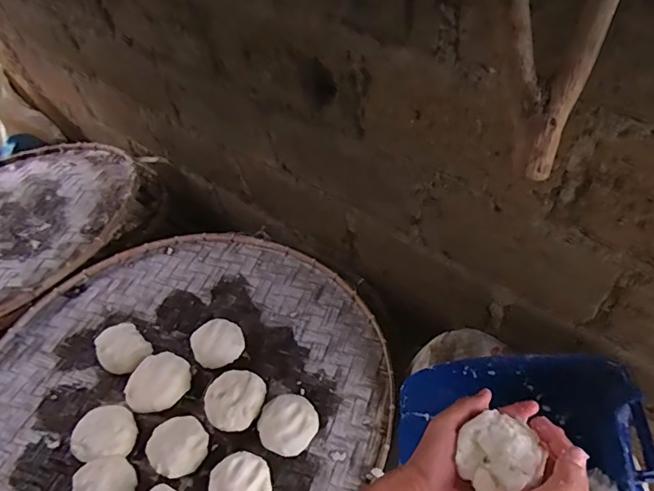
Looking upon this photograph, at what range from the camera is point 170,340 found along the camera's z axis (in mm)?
933

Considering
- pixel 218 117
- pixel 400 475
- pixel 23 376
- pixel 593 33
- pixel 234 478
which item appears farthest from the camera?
pixel 218 117

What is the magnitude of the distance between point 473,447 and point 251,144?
73.5cm

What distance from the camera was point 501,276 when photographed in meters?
0.761

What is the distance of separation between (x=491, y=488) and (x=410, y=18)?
491mm

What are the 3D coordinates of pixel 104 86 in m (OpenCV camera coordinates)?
(-0.558, -0.399, 1.297)

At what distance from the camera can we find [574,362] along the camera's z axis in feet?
2.424

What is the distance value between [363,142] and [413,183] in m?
0.104

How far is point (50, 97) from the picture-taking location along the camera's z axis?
1547 millimetres

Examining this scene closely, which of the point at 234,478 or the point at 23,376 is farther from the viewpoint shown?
the point at 23,376

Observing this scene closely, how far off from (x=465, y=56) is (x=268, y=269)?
61.9 centimetres

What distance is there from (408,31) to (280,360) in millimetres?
587

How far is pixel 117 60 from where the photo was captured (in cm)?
116.6

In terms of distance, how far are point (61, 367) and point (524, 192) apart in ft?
2.708

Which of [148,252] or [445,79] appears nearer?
[445,79]

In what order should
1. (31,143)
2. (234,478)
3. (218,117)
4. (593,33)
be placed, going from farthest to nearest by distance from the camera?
(31,143), (218,117), (234,478), (593,33)

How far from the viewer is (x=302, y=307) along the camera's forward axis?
976 mm

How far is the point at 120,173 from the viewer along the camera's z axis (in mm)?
1276

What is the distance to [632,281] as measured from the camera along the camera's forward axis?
600mm

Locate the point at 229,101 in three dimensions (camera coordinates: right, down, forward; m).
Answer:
(-0.184, -0.273, 0.963)

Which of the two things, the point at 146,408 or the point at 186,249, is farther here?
the point at 186,249

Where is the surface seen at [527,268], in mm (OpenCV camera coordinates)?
(297, 34, 711)

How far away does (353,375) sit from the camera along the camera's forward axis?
87.1 cm
